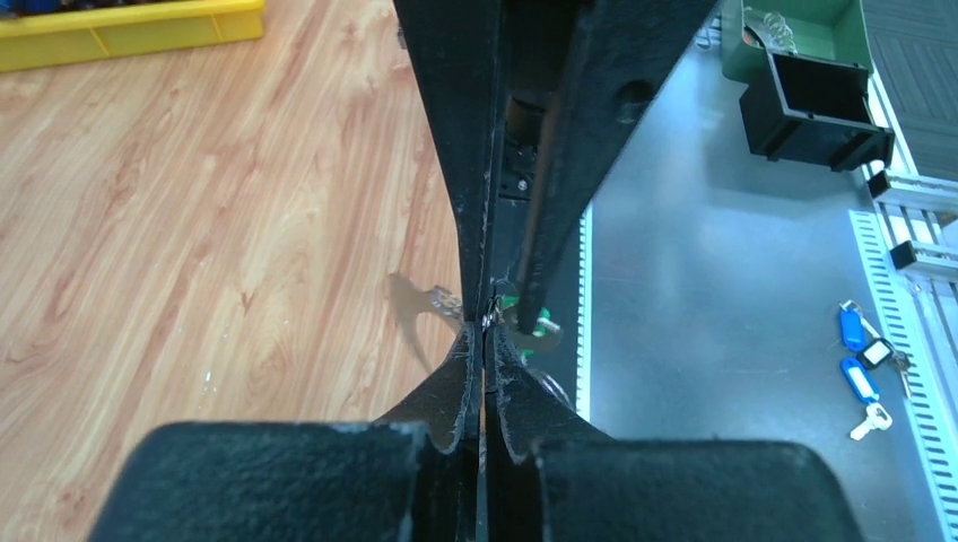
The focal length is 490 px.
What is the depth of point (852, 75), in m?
0.636
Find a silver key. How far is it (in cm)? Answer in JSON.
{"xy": [876, 414], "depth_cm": 48.8}
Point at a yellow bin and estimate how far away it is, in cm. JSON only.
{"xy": [44, 40], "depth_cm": 52.4}
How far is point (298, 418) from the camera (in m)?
0.420
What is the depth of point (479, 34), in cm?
9.1
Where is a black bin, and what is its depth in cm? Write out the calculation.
Location: (833, 127)
Opposite edges: (740, 99), (872, 122)
Size in pixels = √((872 - 740)² + (122 - 99)²) = 134 px
Physical size ≈ 16.8 cm
Depth = focal length × physical size / size in pixels = 490 × 16.8 / 134 = 61.4 cm
